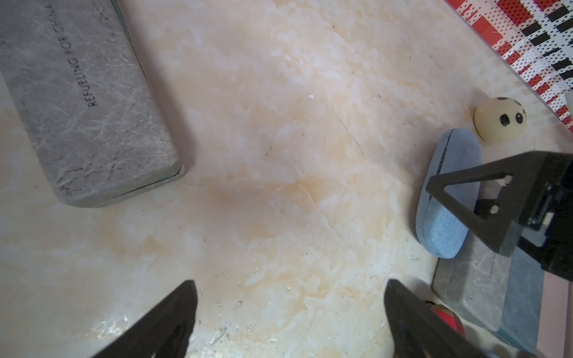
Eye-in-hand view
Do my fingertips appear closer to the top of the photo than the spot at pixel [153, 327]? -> yes
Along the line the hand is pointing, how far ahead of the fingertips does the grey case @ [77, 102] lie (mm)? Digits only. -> 64
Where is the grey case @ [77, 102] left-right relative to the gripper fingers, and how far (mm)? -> 127 to the left
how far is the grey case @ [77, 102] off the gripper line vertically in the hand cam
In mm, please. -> 71 up
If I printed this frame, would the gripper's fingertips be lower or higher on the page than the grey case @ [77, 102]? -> lower
